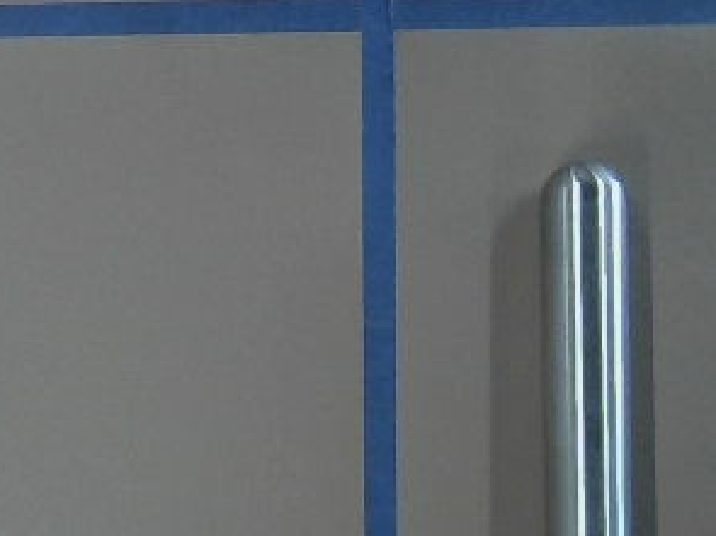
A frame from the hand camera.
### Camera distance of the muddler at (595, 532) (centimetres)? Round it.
It's roughly 33cm from the lens.

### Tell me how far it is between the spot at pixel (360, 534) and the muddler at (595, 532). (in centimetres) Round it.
Around 7cm, point to point.

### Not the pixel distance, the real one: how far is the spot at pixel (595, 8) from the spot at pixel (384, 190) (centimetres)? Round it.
Roughly 8cm.

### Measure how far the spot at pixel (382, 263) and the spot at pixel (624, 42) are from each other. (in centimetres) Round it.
I'd say 10cm.

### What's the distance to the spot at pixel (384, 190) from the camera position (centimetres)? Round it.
It's 35cm away.

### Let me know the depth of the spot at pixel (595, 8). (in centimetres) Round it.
I'd estimate 35cm.

